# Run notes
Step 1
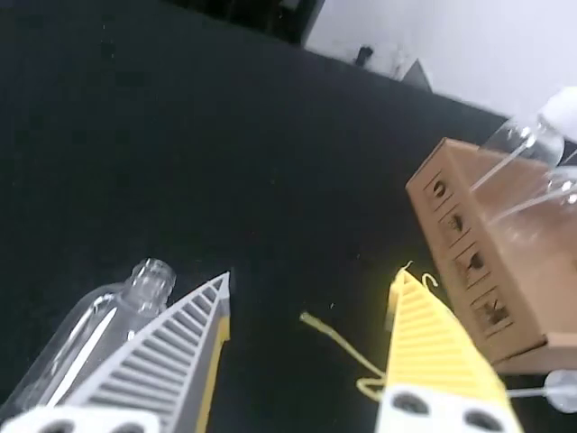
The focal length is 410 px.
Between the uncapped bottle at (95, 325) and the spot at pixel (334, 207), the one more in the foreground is the uncapped bottle at (95, 325).
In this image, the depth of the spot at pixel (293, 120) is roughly 36.2 centimeters.
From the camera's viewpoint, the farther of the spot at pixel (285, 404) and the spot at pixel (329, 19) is the spot at pixel (329, 19).
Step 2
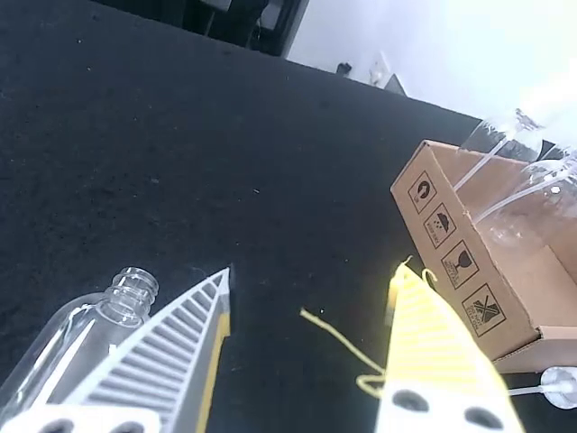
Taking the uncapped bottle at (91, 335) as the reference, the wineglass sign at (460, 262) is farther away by 10.0 centimeters.
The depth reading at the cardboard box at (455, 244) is 29.7 centimeters.
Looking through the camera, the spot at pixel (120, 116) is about 31.9 centimeters away.
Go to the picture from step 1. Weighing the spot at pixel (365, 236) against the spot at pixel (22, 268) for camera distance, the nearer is the spot at pixel (22, 268).
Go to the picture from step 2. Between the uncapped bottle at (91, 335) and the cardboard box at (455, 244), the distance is 24.2 centimeters.
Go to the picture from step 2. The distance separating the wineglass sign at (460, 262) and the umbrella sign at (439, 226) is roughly 3.5 centimeters.
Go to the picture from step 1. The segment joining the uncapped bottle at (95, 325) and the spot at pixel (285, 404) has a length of 10.5 centimeters.
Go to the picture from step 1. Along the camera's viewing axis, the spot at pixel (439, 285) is 30.4 centimeters out.
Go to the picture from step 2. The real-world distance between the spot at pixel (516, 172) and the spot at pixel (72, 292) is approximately 33.0 centimeters.
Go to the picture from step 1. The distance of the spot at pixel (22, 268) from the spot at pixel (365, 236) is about 22.3 centimeters.
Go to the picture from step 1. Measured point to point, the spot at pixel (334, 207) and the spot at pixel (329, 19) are 174.0 centimeters apart.
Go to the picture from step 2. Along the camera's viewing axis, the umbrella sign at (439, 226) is 31.6 centimeters out.
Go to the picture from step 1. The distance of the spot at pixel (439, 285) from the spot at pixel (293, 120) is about 18.1 centimeters.
